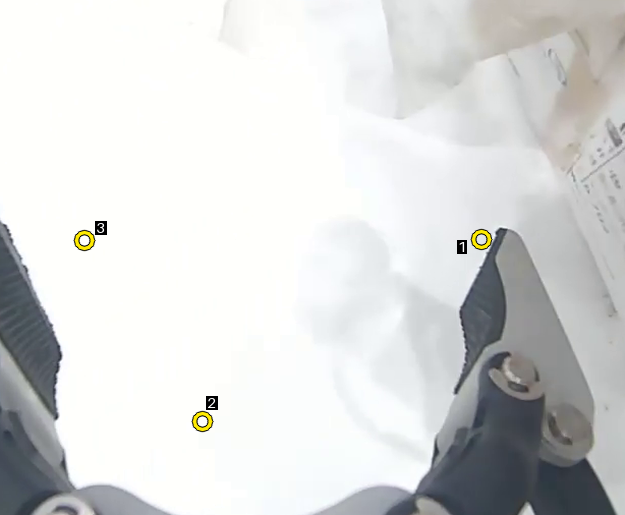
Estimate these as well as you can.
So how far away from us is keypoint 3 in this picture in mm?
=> 282
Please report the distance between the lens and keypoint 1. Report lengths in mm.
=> 211
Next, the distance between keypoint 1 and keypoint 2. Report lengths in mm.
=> 166
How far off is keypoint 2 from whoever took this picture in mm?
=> 259
